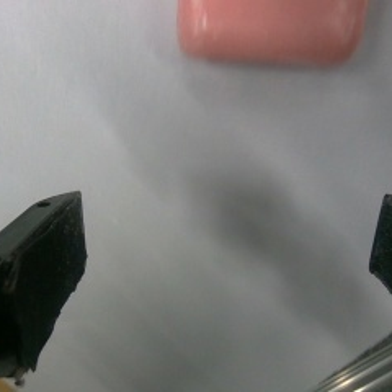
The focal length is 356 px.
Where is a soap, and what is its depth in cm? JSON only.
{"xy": [271, 28], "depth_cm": 9.6}
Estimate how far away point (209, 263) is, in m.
0.152
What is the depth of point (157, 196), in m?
0.144
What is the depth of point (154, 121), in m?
0.135
